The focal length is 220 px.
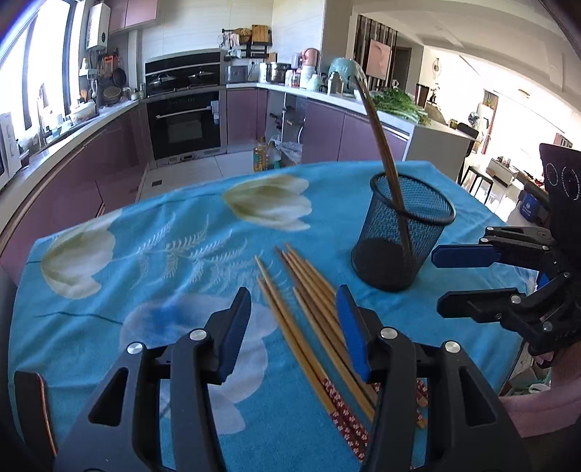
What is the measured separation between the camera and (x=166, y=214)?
0.262 m

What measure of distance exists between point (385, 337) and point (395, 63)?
449.1 cm

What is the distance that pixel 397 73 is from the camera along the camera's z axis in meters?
2.951

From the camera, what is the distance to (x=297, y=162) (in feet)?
5.386

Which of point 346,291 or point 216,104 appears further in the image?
point 216,104

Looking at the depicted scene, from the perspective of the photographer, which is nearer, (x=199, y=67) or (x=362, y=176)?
(x=362, y=176)

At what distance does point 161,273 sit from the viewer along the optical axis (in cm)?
20.5

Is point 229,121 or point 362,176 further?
point 229,121

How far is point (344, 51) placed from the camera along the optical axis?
54.72 inches

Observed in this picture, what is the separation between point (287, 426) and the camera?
116 mm

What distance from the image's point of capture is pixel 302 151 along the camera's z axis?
1.515 meters

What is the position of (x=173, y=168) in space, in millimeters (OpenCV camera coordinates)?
(-1224, -671, 1981)

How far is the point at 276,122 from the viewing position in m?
1.809

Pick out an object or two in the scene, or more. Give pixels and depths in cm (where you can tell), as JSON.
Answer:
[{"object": "tiled kitchen floor", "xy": [203, 167], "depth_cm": 200.7}, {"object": "blue flowered tablecloth", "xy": [145, 254], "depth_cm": 21.9}, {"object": "black mesh cup", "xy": [403, 232]}, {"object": "oven", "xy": [185, 120], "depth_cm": 184.1}]

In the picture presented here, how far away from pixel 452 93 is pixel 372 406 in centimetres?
576.5

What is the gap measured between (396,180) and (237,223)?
0.194 m

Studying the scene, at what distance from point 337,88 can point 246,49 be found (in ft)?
5.563

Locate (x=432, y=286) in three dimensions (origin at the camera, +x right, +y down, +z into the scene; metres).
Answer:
(0.166, 0.062, 0.224)
